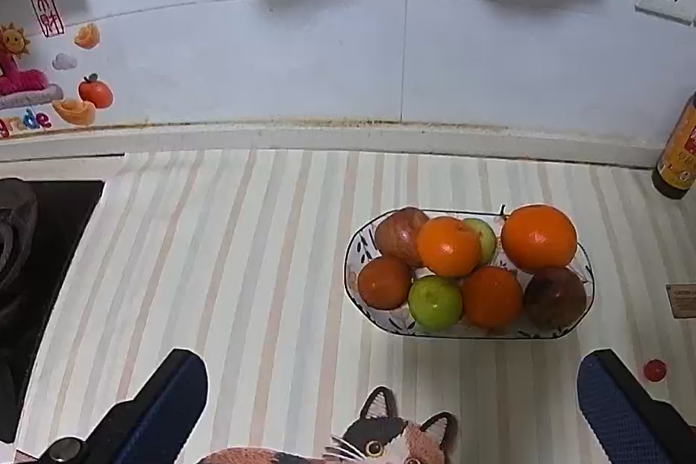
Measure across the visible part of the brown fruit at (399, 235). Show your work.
Real size ≈ 5.2 cm
Endpoints: (396, 258), (404, 207)
Apparent size = √((404 - 396)² + (258 - 207)²) = 52 px
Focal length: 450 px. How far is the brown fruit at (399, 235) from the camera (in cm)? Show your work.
Depth = focal length · real size / apparent size = 450 · 5.2 / 52 = 45.0 cm
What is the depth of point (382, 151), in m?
0.621
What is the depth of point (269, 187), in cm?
57.9
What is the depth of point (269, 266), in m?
0.509
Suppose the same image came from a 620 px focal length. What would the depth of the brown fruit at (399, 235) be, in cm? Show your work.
Depth = focal length · real size / apparent size = 620 · 5.2 / 52 = 62.0 cm
